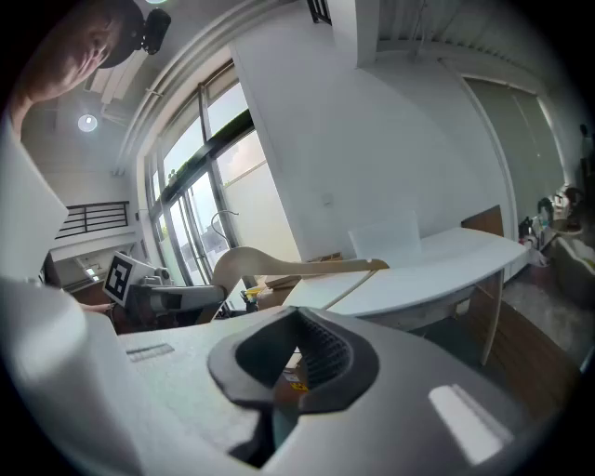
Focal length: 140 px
Between the container at pixel 386,232 and point 198,218, the nearer to the camera turns out to be the container at pixel 386,232.
Between point 169,202 and point 316,185, the one more in the foreground is point 316,185.
When point 363,128 and point 192,250 are compared by camera distance, the farther is point 192,250.
Straight-line distance, the container at pixel 386,232 to point 169,202: 11.4 feet.
